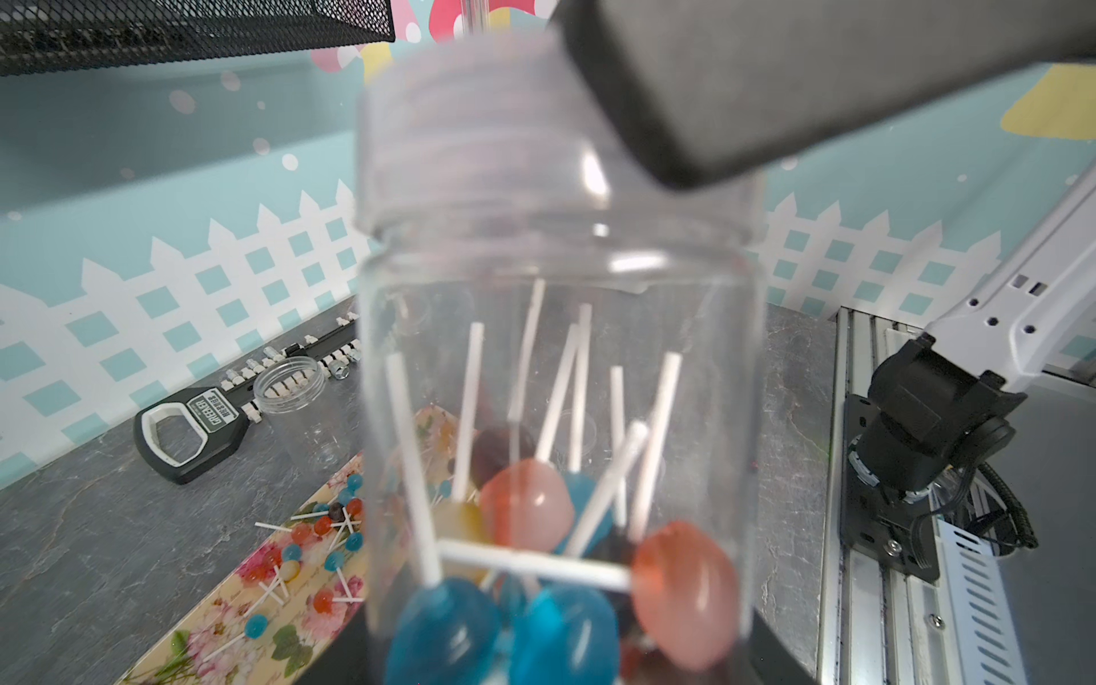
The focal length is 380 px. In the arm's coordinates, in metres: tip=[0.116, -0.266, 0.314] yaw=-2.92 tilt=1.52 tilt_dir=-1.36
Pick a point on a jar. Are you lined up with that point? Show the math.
Jar: at (561, 298)
Going straight down, the gripper lands: below the image
Offset right in the image ≈ -0.008 m
Offset up in the image ≈ 0.036 m
Image right, in the arm's axes = (cos(yaw), sin(yaw)) = (cos(-2.92), sin(-2.92)) = (-0.976, -0.220)
Image up, in the arm's axes = (-sin(yaw), cos(yaw)) = (0.220, -0.976)
Move = offset right · image right + offset up · image up = -0.008 · (-0.976, -0.220) + 0.036 · (0.220, -0.976) = (0.016, -0.033) m
Target = tip + move = (0.116, -0.266) + (0.016, -0.033) = (0.132, -0.299) m
Distance to move = √(0.016² + (-0.033)²) = 0.037 m
Lined up (within 0.02 m)? 0.037 ≥ 0.02, so no
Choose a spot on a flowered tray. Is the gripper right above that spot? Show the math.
Flowered tray: at (268, 660)
Going straight down, the gripper lands: below the image
Offset right in the image ≈ -0.160 m
Offset up in the image ≈ 0.078 m
Image right, in the arm's axes = (cos(yaw), sin(yaw)) = (cos(-2.92), sin(-2.92)) = (-0.976, -0.220)
Image up, in the arm's axes = (-sin(yaw), cos(yaw)) = (0.220, -0.976)
Move = offset right · image right + offset up · image up = -0.160 · (-0.976, -0.220) + 0.078 · (0.220, -0.976) = (0.173, -0.041) m
Target = tip + move = (0.116, -0.266) + (0.173, -0.041) = (0.289, -0.307) m
Distance to move = √(0.173² + (-0.041)²) = 0.178 m
Lined up (within 0.02 m)? 0.178 ≥ 0.02, so no
